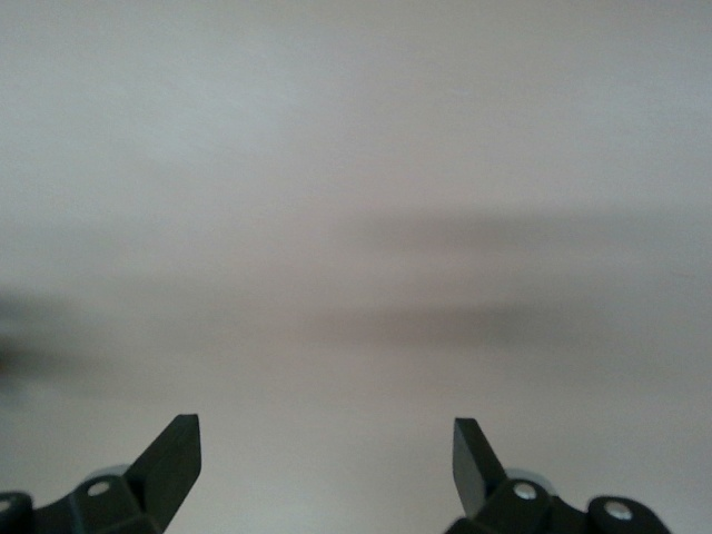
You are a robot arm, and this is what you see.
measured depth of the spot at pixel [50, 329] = 16 in
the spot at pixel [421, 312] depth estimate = 15 in
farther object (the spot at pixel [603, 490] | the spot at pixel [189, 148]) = the spot at pixel [603, 490]
